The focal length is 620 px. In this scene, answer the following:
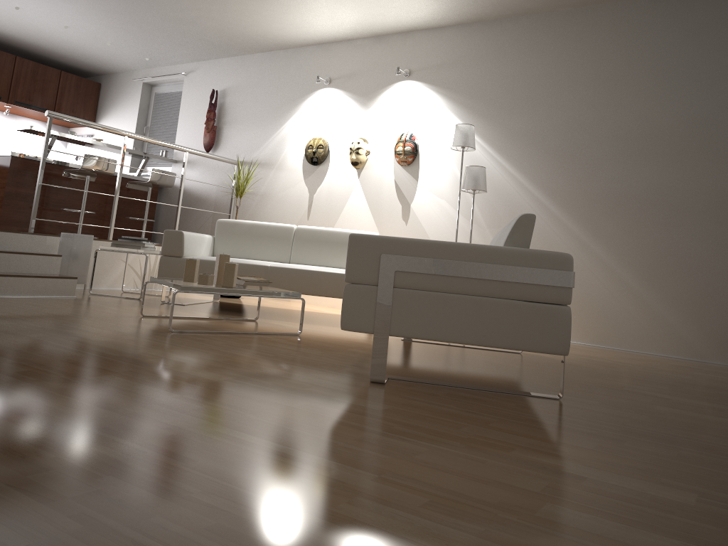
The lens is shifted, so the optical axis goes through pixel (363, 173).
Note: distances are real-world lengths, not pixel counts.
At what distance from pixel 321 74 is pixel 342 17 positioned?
2.92ft

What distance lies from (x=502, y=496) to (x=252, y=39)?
20.4 feet

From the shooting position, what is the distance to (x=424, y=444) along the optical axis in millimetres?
1651

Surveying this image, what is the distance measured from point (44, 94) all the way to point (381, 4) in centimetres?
518

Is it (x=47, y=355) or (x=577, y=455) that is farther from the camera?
(x=47, y=355)

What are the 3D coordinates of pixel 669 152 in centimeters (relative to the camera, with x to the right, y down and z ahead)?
(234, -16, 476)

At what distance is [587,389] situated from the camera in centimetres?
276

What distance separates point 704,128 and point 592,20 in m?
1.29

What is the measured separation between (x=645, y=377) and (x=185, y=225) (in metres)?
5.61

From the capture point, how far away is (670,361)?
4240 millimetres

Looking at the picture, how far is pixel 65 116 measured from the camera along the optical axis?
5446 millimetres

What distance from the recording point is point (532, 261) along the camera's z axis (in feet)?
7.97

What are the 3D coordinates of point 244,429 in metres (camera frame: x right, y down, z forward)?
(-0.31, 0.67, 1.63)

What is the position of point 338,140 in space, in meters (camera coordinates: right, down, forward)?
(-0.27, -0.35, 6.51)

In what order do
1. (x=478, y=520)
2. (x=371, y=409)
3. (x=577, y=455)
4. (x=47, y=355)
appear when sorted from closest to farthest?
(x=478, y=520)
(x=577, y=455)
(x=371, y=409)
(x=47, y=355)

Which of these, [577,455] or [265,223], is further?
[265,223]

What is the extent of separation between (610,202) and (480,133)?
128cm

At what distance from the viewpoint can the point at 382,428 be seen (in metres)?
1.78

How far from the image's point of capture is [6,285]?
4296 mm

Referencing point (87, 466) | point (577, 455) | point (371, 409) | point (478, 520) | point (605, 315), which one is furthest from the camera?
point (605, 315)

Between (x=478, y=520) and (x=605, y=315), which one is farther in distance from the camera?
(x=605, y=315)

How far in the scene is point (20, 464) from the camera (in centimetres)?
124

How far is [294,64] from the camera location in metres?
7.03
